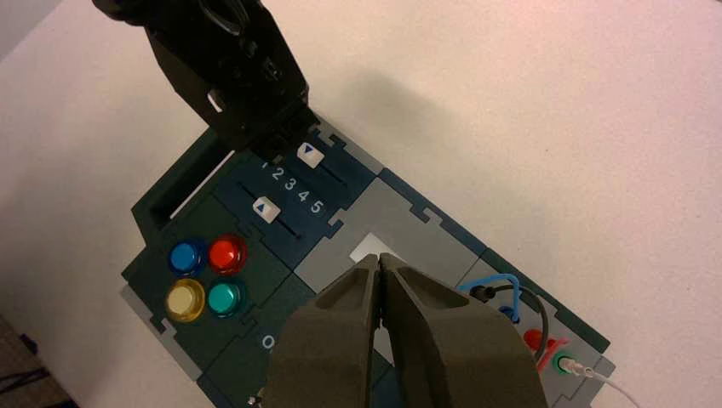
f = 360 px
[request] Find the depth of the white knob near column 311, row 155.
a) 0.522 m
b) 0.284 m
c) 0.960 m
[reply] b) 0.284 m
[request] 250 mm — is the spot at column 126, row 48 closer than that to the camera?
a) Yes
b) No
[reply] b) No
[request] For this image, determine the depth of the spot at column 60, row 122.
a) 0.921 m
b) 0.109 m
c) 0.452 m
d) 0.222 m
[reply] c) 0.452 m
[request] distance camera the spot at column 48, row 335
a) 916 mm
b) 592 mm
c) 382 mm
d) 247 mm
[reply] c) 382 mm
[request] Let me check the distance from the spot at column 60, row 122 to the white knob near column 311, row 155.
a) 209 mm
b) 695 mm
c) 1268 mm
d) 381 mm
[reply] d) 381 mm
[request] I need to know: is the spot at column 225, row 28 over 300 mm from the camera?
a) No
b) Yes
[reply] a) No
